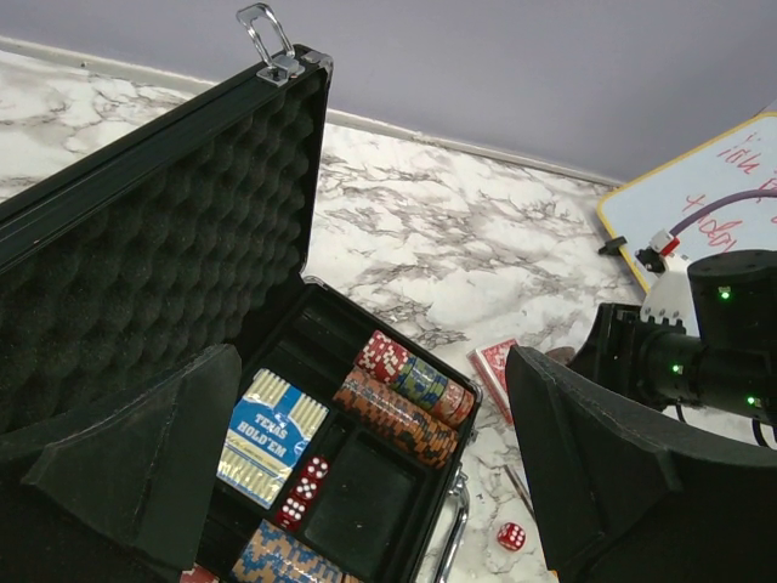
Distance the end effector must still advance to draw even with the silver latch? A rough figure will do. Roughly 183mm.
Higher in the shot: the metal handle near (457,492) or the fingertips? The fingertips.
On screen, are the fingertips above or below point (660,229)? Below.
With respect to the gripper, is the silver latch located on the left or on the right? Left.
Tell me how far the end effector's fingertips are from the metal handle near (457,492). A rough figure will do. Roughly 298mm.
